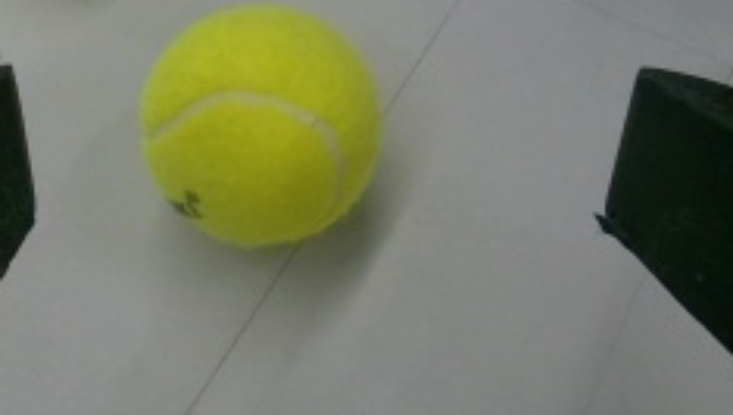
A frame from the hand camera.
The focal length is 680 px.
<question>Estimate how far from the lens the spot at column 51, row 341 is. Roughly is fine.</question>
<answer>Close to 0.19 meters.</answer>
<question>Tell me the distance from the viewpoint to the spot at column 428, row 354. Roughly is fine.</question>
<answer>It's 0.20 meters away.</answer>
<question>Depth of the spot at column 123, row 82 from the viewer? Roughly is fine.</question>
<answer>Looks like 0.23 meters.</answer>
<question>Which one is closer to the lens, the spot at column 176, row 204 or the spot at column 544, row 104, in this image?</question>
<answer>I'd say the spot at column 176, row 204.</answer>
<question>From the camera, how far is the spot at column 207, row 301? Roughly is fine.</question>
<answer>I'd say 0.20 meters.</answer>
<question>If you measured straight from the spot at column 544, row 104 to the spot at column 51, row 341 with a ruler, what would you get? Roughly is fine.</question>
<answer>They're about 0.17 meters apart.</answer>
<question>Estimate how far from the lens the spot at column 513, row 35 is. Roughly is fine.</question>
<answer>The camera is 0.25 meters from the spot at column 513, row 35.</answer>
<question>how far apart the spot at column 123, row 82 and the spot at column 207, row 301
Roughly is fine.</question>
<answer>roughly 0.09 meters</answer>
